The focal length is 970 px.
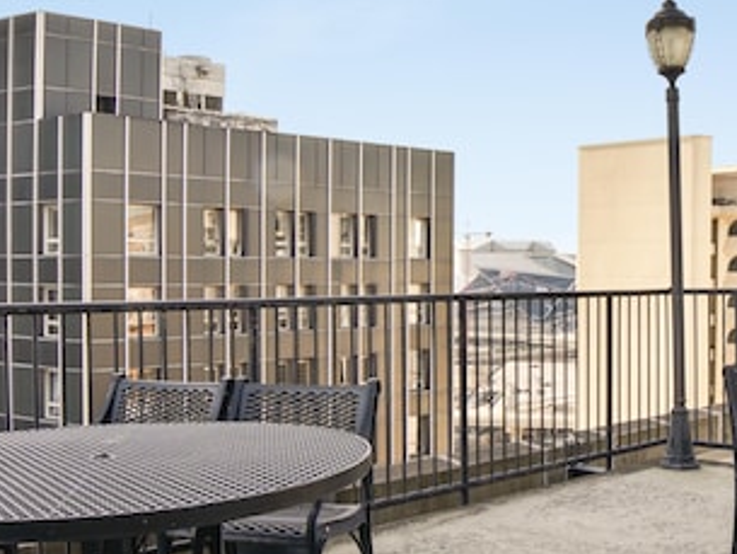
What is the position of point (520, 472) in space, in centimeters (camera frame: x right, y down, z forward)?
(94, 121, 590)

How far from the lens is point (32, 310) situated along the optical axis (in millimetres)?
4143

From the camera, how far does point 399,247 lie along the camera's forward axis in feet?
157

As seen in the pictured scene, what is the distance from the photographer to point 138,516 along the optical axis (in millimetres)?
2020

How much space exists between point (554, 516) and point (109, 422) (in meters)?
2.57

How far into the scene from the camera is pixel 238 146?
4206cm

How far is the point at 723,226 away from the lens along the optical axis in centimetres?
7153

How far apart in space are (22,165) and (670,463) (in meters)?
39.7

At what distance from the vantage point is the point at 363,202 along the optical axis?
153 feet

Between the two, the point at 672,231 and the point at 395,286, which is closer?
the point at 672,231

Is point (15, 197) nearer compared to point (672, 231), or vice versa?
point (672, 231)

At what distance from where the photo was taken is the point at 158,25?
45434 mm

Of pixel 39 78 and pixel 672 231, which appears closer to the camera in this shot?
pixel 672 231

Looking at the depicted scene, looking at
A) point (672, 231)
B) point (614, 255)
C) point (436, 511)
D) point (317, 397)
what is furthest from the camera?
point (614, 255)

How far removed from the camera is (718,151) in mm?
74193

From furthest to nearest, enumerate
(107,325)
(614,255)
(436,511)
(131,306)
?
1. (614,255)
2. (107,325)
3. (436,511)
4. (131,306)

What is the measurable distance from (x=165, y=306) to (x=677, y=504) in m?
3.03

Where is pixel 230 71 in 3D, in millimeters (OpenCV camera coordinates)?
(-7913, -12152, 59115)

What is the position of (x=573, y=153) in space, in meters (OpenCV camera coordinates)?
(16.18, -9.74, 74.67)

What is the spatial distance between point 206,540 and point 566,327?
5.84 m

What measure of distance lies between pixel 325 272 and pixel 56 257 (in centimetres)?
1121

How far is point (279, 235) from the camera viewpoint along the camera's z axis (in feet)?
144

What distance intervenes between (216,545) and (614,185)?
2824 inches
